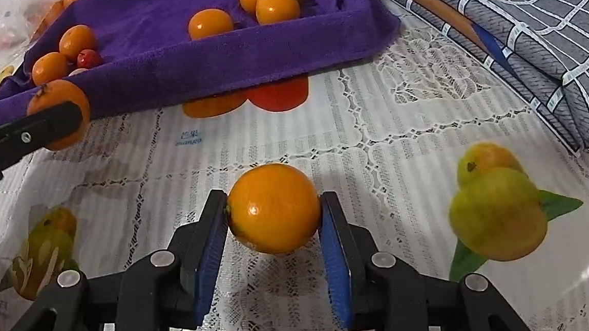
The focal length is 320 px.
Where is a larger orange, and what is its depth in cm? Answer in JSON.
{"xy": [273, 206], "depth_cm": 10.3}
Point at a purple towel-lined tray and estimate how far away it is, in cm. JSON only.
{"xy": [154, 66], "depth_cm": 18.9}
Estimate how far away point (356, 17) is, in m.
0.178
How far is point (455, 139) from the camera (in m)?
0.145
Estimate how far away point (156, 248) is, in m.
0.136
